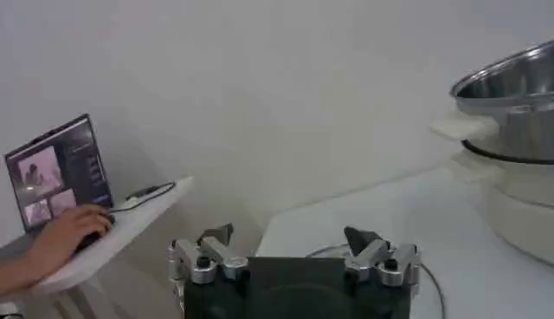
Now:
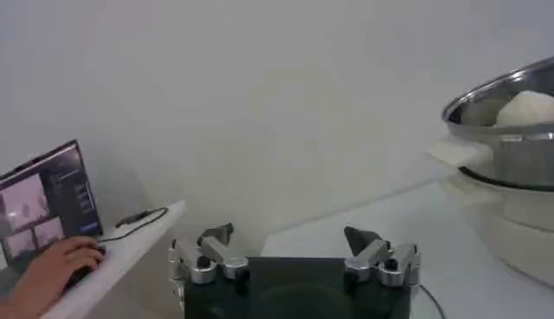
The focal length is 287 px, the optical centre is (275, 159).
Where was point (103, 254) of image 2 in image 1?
[112, 223]
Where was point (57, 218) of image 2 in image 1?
[70, 191]
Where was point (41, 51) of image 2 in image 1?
[56, 26]
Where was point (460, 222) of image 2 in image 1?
[464, 204]
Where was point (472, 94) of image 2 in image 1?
[484, 72]
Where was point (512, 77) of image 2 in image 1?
[528, 55]
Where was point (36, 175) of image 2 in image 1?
[51, 147]
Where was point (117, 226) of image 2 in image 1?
[127, 199]
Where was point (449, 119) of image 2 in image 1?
[458, 94]
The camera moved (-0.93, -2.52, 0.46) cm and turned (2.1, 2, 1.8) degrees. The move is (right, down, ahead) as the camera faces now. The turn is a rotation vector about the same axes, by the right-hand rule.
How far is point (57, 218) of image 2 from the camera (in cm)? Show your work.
Match in image 1: (70, 191)
Lens distortion: small
Without the rotation = (70, 191) rotated by (-2.1, -2, -1.8) degrees = (55, 209)
Shift in y = 209 - 218 = -9 px, too small to triangulate
Depth by eye ≈ 74.4 cm
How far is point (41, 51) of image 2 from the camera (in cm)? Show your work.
Match in image 1: (56, 26)
Lens distortion: small
Without the rotation = (56, 26) rotated by (-2.1, -2, -1.8) degrees = (39, 42)
Shift in y = 42 - 51 = -9 px, too small to triangulate
Depth by eye ≈ 76.1 cm
